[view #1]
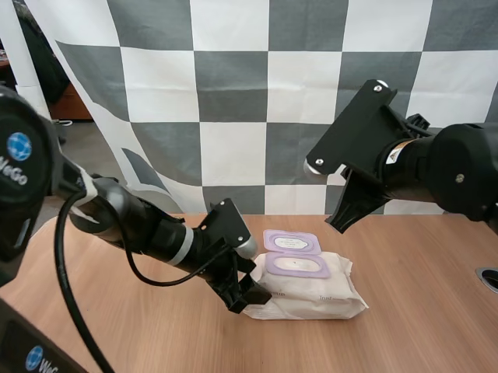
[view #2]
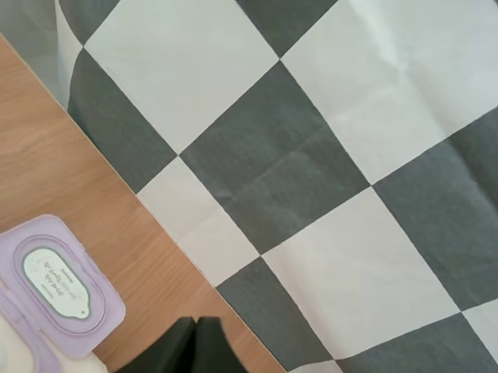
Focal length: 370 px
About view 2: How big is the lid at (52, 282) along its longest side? around 10.9 cm
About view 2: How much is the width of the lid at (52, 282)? It measures about 6.7 cm.
